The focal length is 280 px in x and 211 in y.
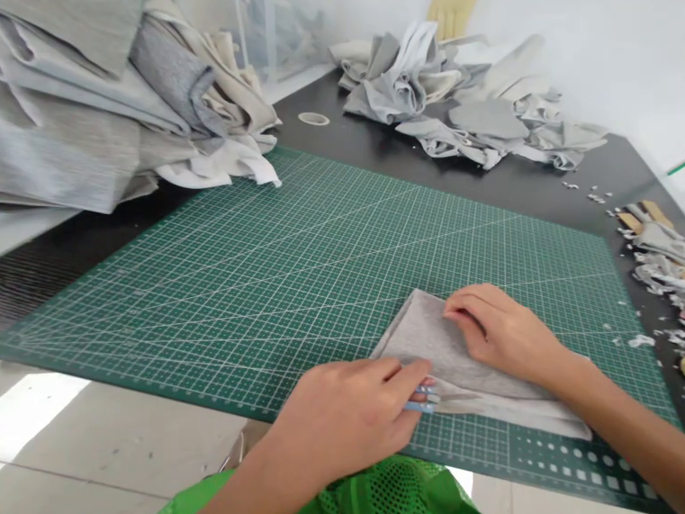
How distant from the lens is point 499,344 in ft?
0.717

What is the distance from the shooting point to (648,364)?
0.277 m

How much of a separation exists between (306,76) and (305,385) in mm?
832

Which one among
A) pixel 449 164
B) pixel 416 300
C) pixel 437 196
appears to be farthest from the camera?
pixel 449 164

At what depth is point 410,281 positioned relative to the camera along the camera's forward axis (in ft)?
1.043

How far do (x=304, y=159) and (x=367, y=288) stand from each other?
1.013 ft

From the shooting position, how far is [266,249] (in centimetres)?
32.7

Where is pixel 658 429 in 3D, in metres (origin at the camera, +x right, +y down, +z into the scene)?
(0.248, 0.180, 0.179)

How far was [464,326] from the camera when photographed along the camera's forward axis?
255 mm

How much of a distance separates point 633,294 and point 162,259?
25.29 inches

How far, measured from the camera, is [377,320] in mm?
276

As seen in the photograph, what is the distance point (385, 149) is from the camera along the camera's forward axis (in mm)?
644

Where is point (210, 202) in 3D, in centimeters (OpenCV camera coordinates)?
(-15.9, -8.8, 36.9)

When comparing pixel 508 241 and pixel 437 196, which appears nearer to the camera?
pixel 508 241

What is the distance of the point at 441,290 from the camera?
0.313m

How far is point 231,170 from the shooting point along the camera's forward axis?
41.4 cm

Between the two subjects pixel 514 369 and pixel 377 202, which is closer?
pixel 514 369

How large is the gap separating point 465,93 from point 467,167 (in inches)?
11.95

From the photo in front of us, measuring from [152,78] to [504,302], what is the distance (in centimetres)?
46.9

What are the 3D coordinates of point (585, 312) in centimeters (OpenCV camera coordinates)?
(31.4, 9.5, 31.8)

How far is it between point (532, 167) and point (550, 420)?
2.191 feet

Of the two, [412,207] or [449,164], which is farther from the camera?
[449,164]

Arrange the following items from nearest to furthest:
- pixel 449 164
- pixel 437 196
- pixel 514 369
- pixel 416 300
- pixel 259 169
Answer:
pixel 514 369, pixel 416 300, pixel 259 169, pixel 437 196, pixel 449 164
